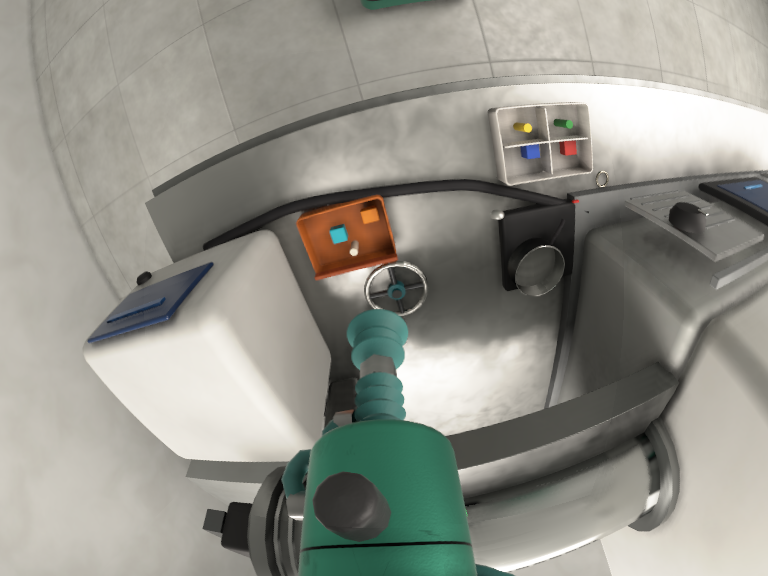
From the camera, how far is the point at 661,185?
48.8cm

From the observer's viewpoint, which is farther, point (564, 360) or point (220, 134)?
point (220, 134)

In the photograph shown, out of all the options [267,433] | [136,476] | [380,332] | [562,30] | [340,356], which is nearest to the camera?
[380,332]

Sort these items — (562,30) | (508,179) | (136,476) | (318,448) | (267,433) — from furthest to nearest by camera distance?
(136,476), (562,30), (508,179), (267,433), (318,448)

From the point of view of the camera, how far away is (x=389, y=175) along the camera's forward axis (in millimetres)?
523

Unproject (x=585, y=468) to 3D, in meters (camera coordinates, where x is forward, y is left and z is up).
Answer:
(0.390, -0.355, -0.318)

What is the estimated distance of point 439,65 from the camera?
1.065 m

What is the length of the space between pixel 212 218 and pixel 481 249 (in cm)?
55.7

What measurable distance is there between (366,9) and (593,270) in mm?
1311

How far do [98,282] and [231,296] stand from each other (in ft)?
6.727

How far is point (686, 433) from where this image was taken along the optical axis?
285 millimetres

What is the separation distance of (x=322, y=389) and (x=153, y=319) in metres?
0.367

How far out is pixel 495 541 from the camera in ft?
1.168

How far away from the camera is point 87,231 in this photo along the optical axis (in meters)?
1.332

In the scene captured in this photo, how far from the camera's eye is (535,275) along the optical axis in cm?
60.4

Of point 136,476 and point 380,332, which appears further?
point 136,476

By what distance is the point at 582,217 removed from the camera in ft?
1.762

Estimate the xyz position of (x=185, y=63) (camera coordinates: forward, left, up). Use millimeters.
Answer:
(954, 941, 1064)

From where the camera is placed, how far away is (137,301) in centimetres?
39.8

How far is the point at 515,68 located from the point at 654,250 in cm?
112.5

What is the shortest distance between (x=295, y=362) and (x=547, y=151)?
0.591 m

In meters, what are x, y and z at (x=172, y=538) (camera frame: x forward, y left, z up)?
(1.288, 1.525, -1.806)

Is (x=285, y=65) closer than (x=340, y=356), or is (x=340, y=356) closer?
(x=340, y=356)
